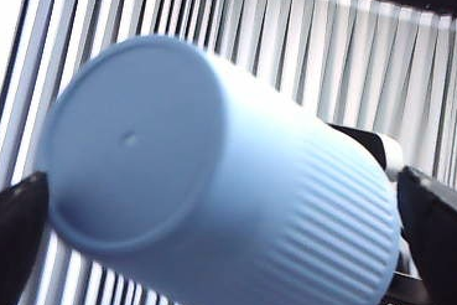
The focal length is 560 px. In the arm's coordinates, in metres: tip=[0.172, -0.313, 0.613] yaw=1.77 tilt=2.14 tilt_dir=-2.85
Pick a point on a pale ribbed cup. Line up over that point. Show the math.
Pale ribbed cup: pixel (227, 196)
Where the gripper would land: (210, 279)
Gap right in the image ≈ 0.001 m
Gap up in the image ≈ -0.015 m (as if seen from straight overhead; perspective puts the point's pixel above the landing spot)
Image right, in the arm's axes = (cos(yaw), sin(yaw)) = (cos(1.77), sin(1.77)) = (-0.198, 0.980)
Image up, in the arm's axes = (-sin(yaw), cos(yaw)) = (-0.980, -0.198)
Move = gap right × image right + gap up × image up = 0.001 × (-0.198, 0.980) + (-0.015) × (-0.980, -0.198) = (0.015, 0.004) m
Goal = tip + move = (0.172, -0.313) + (0.015, 0.004) = (0.187, -0.309) m
Length of the move = √(0.015² + 0.004²) = 0.016 m
Lined up already (within 0.02 m)? 0.016 < 0.02, so yes
